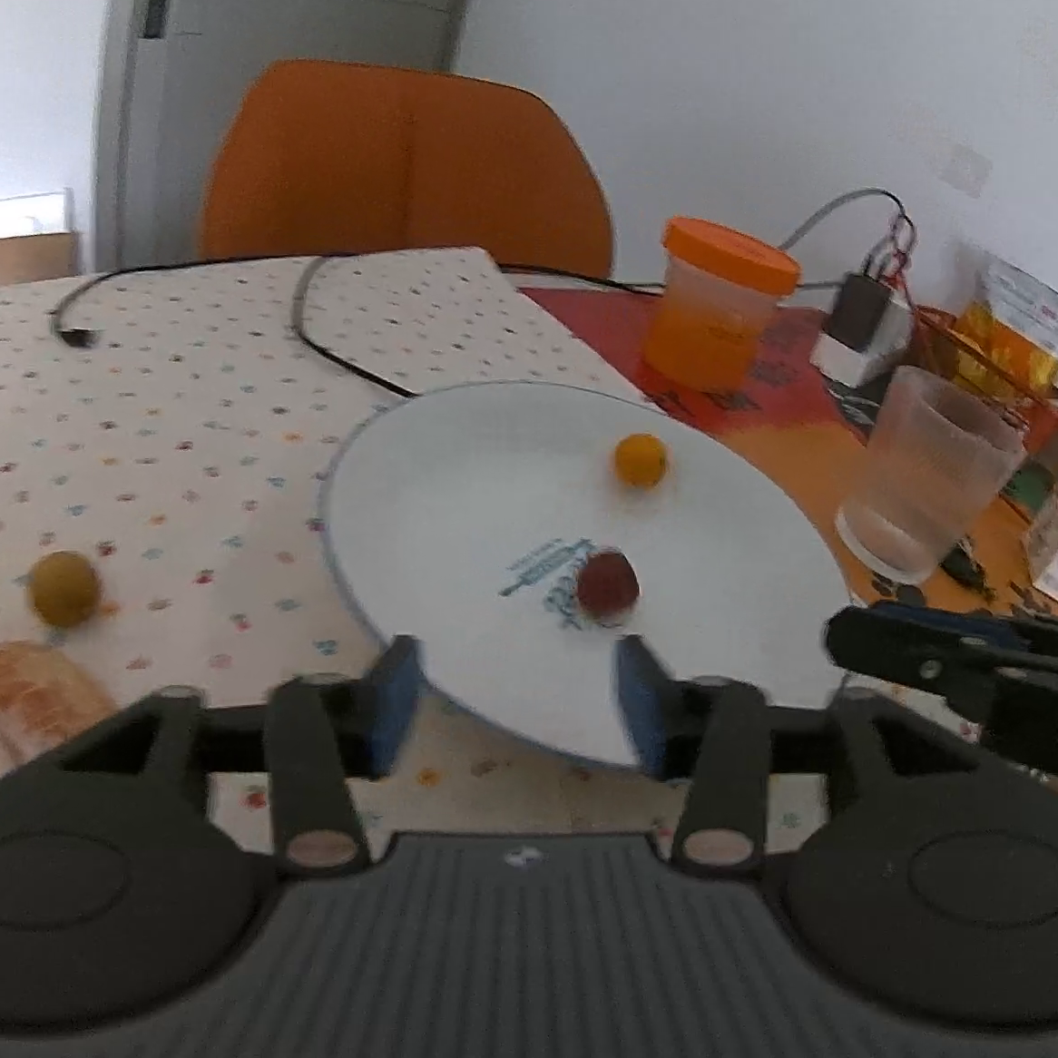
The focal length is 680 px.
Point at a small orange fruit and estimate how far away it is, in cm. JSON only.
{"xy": [640, 459], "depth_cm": 30.5}
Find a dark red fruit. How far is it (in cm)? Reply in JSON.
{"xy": [607, 583], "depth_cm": 24.6}
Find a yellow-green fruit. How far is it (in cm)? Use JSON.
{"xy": [62, 588], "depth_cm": 18.5}
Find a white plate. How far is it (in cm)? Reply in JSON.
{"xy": [436, 501], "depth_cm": 27.2}
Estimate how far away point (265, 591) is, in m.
0.231
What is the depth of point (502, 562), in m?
0.269
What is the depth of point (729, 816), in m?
0.065
